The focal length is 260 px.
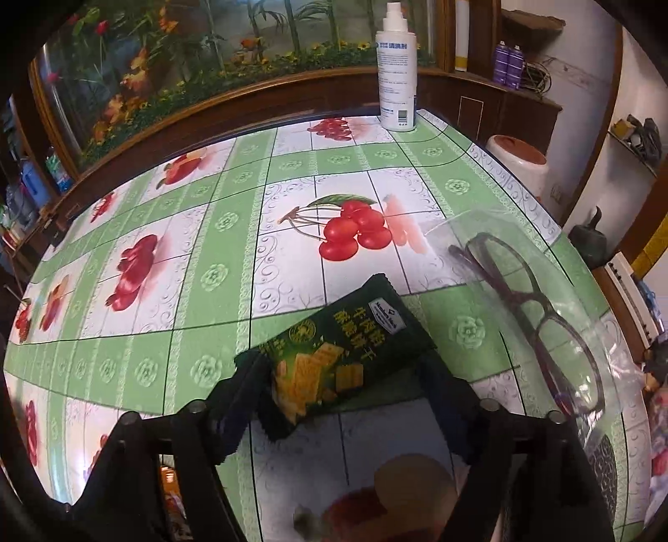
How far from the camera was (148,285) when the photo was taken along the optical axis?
0.166 metres

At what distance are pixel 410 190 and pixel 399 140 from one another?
0.343 ft

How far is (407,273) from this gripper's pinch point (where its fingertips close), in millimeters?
63

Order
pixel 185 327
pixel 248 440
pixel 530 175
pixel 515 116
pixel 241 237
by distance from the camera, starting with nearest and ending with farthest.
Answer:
pixel 248 440, pixel 185 327, pixel 241 237, pixel 530 175, pixel 515 116

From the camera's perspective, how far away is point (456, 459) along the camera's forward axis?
90 millimetres

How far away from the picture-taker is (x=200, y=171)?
0.259 m

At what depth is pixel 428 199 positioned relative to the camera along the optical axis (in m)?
0.188

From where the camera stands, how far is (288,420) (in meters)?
0.101

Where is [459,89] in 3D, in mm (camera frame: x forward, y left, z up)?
(721, -476, 800)

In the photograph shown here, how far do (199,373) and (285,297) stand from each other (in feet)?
0.226

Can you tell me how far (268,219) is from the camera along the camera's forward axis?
187 mm

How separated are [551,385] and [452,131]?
258 mm

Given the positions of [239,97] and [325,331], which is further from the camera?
[239,97]

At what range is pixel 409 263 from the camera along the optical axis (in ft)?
0.505

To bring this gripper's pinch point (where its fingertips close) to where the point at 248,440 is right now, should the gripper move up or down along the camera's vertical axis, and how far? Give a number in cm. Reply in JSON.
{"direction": "down", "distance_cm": 3.8}

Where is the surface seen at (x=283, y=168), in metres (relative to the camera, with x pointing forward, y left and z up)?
(0.230, 0.057, 0.118)

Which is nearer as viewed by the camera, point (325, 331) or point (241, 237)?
point (325, 331)

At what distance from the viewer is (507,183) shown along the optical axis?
0.159 m

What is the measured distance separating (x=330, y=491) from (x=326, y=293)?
10.5 centimetres

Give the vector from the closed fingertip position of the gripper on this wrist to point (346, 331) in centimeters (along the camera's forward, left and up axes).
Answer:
(-1.7, -0.1, 1.7)

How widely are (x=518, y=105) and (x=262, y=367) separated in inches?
48.44

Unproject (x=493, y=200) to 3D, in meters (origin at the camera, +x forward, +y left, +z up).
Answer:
(0.168, -0.120, 0.068)

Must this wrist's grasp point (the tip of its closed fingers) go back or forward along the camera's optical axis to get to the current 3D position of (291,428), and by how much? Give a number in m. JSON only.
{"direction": "back", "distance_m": 0.029}

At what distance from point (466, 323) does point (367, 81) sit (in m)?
0.985

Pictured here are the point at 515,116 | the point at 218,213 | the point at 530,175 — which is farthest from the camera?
the point at 515,116

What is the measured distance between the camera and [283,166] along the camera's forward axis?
23.2 cm

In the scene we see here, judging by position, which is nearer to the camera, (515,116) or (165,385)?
(165,385)
